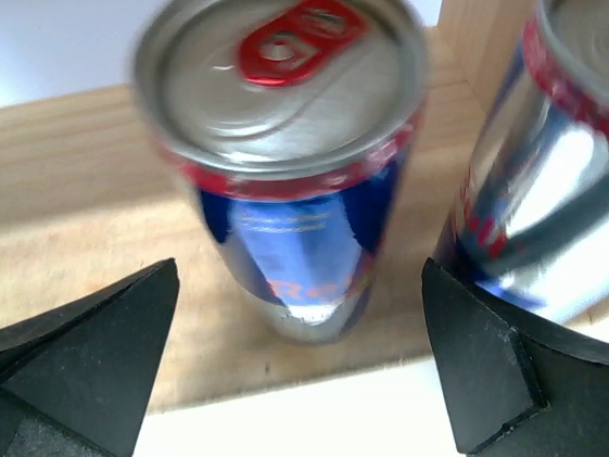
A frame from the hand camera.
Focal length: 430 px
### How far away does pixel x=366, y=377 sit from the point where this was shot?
around 176 millimetres

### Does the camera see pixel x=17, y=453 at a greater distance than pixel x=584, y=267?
no

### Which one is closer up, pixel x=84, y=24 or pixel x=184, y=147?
pixel x=184, y=147

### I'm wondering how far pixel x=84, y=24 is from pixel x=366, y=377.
around 264 millimetres

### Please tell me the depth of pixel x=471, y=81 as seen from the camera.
around 240 millimetres

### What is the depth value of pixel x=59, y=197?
around 234 millimetres

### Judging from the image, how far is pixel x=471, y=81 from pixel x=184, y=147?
around 214 millimetres

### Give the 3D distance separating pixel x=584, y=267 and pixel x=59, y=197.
around 244 millimetres

